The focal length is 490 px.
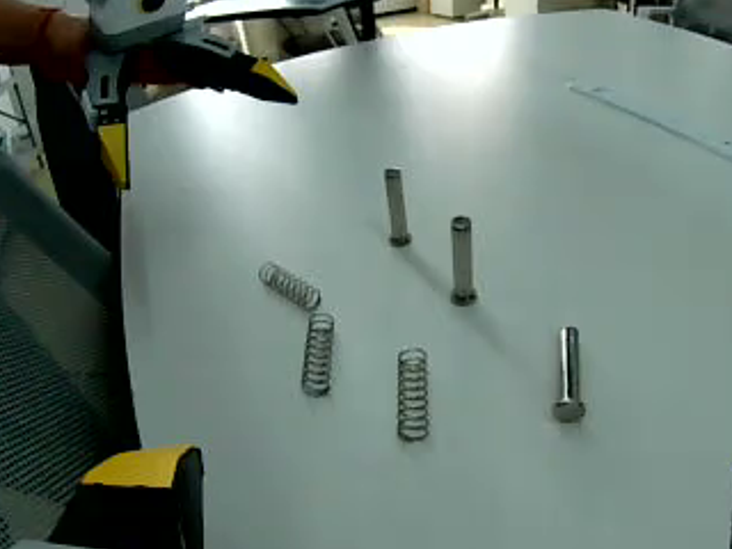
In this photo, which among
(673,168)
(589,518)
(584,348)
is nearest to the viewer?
(589,518)

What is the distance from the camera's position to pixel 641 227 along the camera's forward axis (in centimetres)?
32.8

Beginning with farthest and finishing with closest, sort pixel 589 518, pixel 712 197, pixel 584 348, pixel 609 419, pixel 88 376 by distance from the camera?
pixel 712 197, pixel 88 376, pixel 584 348, pixel 609 419, pixel 589 518

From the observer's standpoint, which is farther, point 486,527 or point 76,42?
point 76,42

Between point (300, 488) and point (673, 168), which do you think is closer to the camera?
point (300, 488)

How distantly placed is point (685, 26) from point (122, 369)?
9.088 feet

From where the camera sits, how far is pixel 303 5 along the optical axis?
0.76m

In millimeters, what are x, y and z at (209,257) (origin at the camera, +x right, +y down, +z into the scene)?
(-125, -12, 373)

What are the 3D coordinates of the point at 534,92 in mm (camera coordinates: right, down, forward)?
(211, -233, 562)

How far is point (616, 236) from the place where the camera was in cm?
32.4

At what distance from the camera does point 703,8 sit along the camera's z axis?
1.76m

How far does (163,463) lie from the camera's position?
0.331 feet

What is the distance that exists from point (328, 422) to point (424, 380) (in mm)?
55

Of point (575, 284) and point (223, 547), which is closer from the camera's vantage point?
point (223, 547)

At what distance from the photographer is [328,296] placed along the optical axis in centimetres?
32.0

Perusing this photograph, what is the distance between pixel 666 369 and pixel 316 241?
0.851ft

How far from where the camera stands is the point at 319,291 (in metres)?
0.32

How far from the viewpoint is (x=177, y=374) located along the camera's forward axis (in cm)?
28.4

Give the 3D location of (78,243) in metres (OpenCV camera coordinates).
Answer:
(-0.249, -0.020, 0.365)

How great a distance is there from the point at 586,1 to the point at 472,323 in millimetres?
4173

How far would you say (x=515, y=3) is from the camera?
11.146ft

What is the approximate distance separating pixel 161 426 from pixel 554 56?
75.5 cm

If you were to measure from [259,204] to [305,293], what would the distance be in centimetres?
14.2
